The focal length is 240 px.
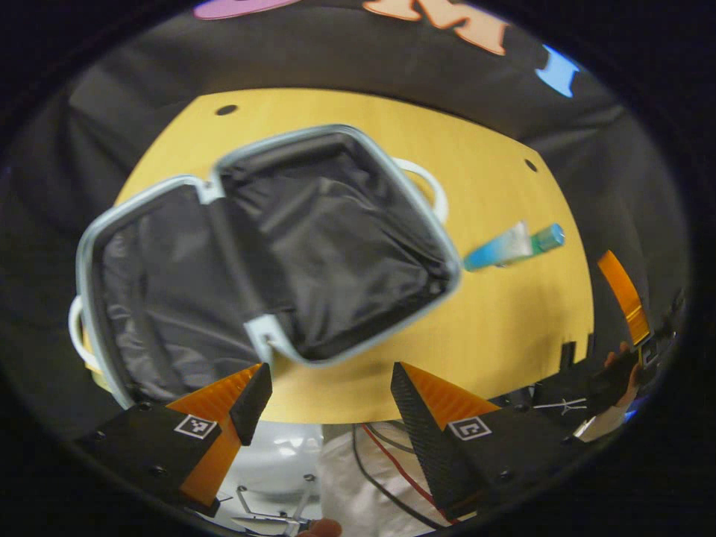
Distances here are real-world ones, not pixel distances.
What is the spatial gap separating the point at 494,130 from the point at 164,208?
841mm

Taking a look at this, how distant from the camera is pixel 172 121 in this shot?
13.18 inches

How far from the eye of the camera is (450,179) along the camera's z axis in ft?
1.33

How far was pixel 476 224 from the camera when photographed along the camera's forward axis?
0.38 m

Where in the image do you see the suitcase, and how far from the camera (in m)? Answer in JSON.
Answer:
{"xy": [274, 246], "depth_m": 0.284}

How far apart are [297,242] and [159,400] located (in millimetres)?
296

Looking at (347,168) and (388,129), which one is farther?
(388,129)

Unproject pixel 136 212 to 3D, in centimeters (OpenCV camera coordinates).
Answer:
(-28.9, -8.9, 20.4)

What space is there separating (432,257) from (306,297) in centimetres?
16.4

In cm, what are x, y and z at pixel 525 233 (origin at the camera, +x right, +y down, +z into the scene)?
(19.9, -4.6, 22.9)

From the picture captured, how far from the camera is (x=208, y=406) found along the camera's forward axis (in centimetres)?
7.1

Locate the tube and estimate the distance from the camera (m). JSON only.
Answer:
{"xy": [512, 246], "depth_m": 0.247}

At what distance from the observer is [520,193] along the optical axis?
0.45m

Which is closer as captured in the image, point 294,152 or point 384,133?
point 294,152

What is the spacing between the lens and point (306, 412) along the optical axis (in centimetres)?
23.9

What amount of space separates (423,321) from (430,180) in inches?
8.96

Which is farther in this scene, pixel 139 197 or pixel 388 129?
pixel 388 129

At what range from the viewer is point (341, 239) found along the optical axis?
1.011 feet

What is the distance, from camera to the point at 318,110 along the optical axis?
40.6 cm
